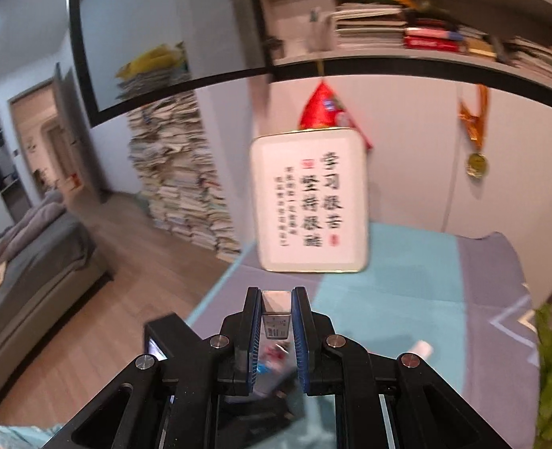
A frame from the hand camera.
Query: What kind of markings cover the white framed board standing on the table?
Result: Chinese characters
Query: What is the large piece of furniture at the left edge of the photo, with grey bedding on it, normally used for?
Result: Sleeping or resting
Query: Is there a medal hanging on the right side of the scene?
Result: Yes, a medal hangs from a ribbon on the right.
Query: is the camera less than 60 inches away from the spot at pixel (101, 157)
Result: Nope
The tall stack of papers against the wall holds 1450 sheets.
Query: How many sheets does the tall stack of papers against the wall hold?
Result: The tall stack of papers holds 1450 sheets.
